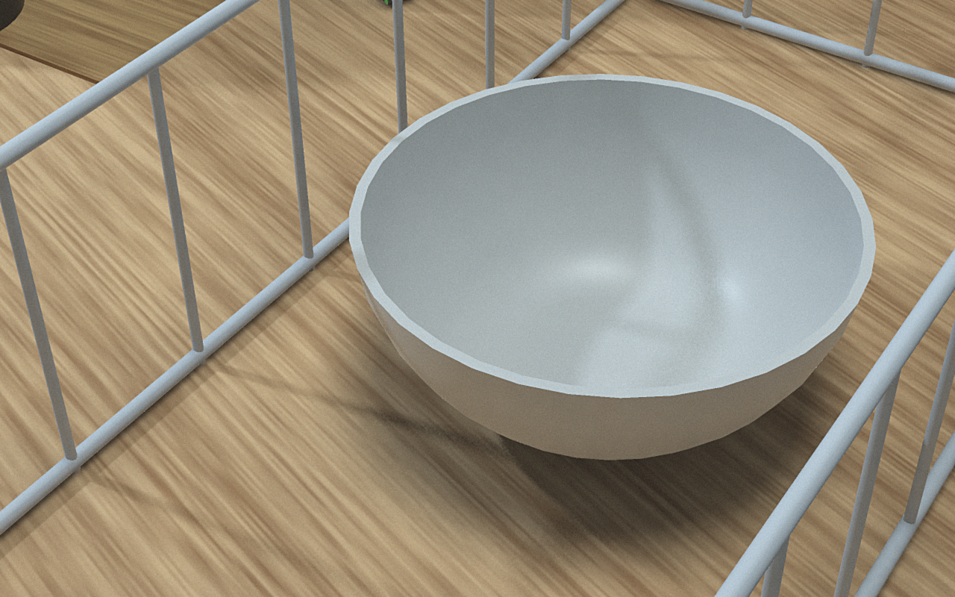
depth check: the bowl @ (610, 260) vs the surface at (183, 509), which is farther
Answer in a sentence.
Of the bowl @ (610, 260) and the surface at (183, 509), the one sitting further away is the bowl @ (610, 260).

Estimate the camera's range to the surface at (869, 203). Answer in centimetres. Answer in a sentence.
The distance from the camera to the surface at (869, 203) is 49.9 cm.

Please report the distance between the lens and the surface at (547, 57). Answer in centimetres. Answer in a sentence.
As far as I can tell, the surface at (547, 57) is 55.7 cm from the camera.

